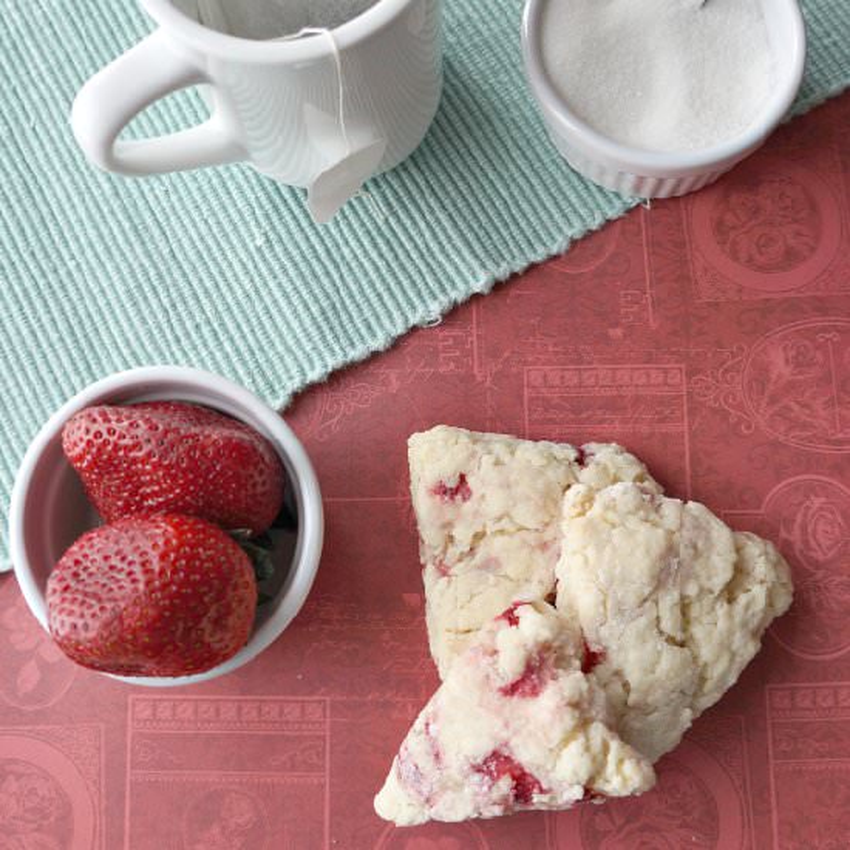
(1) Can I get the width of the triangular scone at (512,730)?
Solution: About 7 cm across.
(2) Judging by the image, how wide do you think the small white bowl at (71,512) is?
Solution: Maybe 9 cm.
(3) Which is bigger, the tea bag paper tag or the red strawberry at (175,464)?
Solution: Larger one: the red strawberry.
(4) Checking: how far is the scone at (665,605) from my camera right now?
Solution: It's roughly 54 cm from the lens.
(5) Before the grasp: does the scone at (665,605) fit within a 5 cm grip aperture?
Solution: No
